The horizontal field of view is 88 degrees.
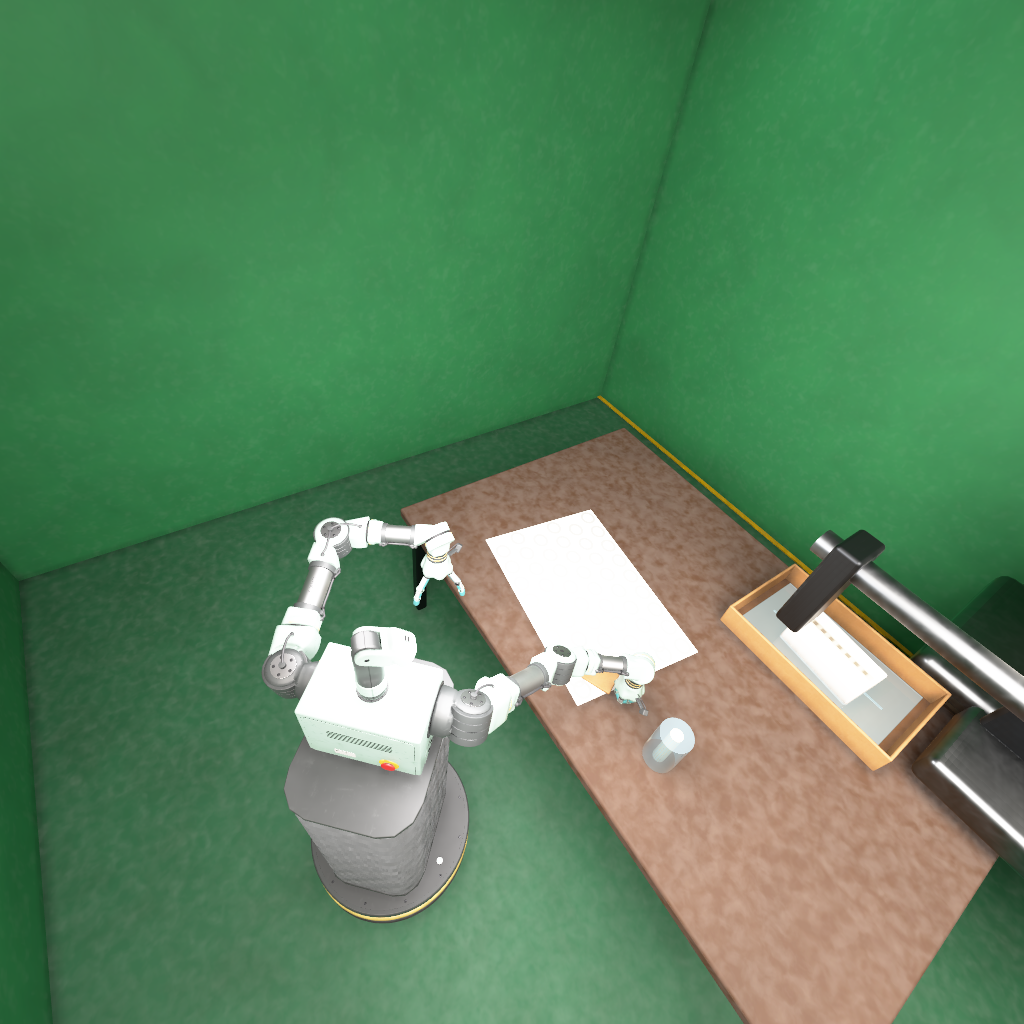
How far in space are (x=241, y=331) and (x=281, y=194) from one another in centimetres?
61.5

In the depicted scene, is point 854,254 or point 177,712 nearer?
point 177,712

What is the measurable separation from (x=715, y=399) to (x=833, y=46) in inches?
67.39

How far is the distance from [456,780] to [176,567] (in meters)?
1.877

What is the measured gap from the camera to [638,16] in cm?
246.8

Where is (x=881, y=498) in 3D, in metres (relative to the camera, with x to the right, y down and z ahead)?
(1.941, -0.071, 2.745)

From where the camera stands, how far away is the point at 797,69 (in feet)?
7.912

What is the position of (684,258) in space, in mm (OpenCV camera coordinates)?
(1066, -1566, 3229)

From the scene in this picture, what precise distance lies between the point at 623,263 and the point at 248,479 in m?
2.713

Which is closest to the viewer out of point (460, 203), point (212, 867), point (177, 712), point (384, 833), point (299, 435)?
point (384, 833)

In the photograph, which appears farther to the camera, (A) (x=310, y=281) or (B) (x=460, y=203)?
(B) (x=460, y=203)

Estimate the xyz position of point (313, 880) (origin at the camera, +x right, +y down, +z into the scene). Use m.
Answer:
(-0.724, 1.343, 1.905)

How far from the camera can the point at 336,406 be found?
294.9 cm

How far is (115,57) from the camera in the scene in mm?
1647

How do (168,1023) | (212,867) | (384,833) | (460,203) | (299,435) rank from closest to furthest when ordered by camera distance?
(384,833) → (168,1023) → (212,867) → (460,203) → (299,435)

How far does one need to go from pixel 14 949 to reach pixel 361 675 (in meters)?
1.618

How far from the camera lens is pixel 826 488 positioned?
2.975 meters

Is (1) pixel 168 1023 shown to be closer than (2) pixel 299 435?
Yes

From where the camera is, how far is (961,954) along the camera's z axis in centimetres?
197.6

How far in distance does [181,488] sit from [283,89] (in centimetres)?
187.8

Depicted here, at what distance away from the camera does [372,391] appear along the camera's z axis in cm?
301.8

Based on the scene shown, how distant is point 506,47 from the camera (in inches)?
88.29

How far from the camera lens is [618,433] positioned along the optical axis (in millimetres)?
2780
